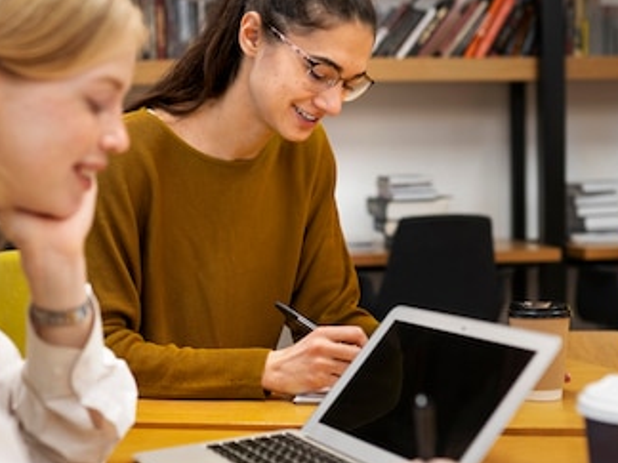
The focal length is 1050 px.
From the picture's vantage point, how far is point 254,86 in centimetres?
178

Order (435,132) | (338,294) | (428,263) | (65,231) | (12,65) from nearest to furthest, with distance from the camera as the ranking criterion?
(12,65), (65,231), (338,294), (428,263), (435,132)

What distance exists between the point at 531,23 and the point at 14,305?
9.26 feet

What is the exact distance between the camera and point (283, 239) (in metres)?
1.91

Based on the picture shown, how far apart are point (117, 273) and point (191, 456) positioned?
566 mm

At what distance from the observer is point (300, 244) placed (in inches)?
75.9

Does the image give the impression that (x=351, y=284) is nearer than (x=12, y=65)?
No

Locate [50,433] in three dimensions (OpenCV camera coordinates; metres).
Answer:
(-0.28, 0.22, 1.12)

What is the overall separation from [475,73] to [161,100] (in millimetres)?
2371

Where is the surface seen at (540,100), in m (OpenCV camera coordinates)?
(0.90, -0.51, 4.11)

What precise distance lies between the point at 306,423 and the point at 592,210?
126 inches

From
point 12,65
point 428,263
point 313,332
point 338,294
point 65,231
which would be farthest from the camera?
point 428,263

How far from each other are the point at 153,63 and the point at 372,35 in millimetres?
2211

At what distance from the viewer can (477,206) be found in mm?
4503

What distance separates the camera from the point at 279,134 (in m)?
1.84

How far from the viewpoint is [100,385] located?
1.15 metres

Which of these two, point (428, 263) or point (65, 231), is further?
point (428, 263)

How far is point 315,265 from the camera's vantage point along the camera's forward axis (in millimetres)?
1942

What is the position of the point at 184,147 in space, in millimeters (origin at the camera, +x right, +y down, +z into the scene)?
(-218, -146, 1813)

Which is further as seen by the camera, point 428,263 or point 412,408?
point 428,263

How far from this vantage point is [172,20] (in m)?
4.00

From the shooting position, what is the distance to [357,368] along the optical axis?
1.25 metres

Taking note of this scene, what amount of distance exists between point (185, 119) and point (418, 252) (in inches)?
65.8
